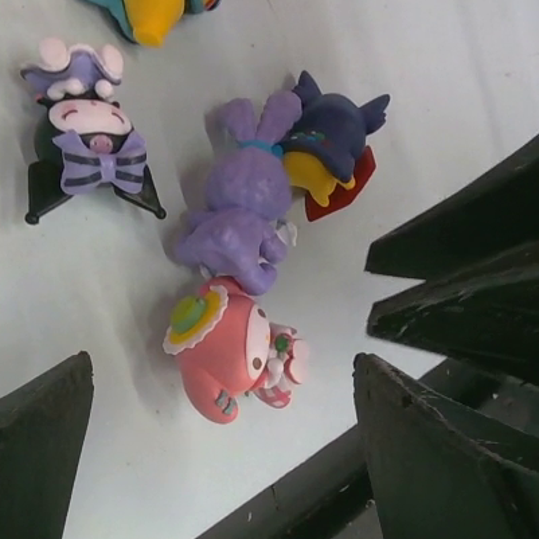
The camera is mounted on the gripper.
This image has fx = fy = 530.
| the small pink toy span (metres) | 0.063 |
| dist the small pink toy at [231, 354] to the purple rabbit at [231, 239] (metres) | 0.043 |
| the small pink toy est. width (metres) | 0.044 |
